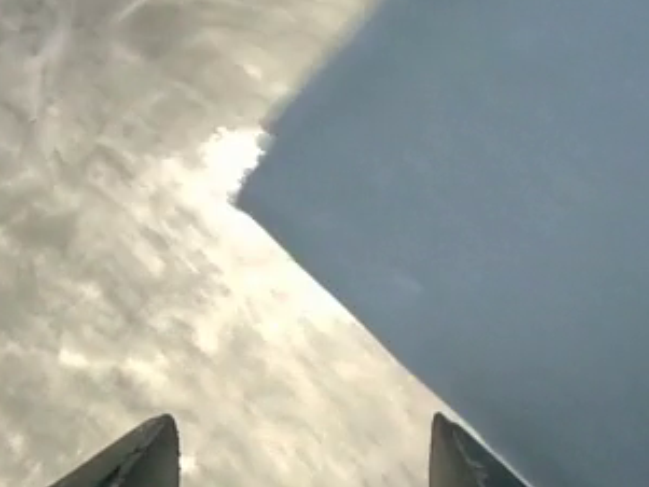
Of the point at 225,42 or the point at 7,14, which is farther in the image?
the point at 7,14

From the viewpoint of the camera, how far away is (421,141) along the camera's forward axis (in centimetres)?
23.9

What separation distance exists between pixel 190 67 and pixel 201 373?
0.306 ft

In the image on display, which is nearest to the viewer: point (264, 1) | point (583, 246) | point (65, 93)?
point (583, 246)

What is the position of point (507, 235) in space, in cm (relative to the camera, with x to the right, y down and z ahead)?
(5.0, -0.2, 23.2)

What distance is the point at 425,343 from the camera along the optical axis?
24.1 cm

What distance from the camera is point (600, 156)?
0.223 metres

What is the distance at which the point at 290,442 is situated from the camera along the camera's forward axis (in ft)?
0.841

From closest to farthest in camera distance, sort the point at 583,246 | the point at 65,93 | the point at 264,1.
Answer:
the point at 583,246
the point at 264,1
the point at 65,93

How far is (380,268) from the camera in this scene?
0.244 meters

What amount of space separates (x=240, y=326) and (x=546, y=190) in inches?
3.89

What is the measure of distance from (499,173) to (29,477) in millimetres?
190

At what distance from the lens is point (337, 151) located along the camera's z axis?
0.247 meters

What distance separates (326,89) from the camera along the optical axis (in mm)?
247

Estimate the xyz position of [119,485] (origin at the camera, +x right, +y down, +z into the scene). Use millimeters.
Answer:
(-27, 32, 108)

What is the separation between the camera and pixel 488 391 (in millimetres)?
236

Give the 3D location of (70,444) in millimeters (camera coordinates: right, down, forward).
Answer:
(-87, 69, 283)

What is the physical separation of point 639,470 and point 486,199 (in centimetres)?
8.5

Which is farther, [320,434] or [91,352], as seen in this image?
[91,352]

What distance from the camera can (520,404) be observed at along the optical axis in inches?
9.18

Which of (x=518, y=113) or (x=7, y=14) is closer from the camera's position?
(x=518, y=113)

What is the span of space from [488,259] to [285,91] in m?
0.076

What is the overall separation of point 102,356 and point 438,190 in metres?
0.123
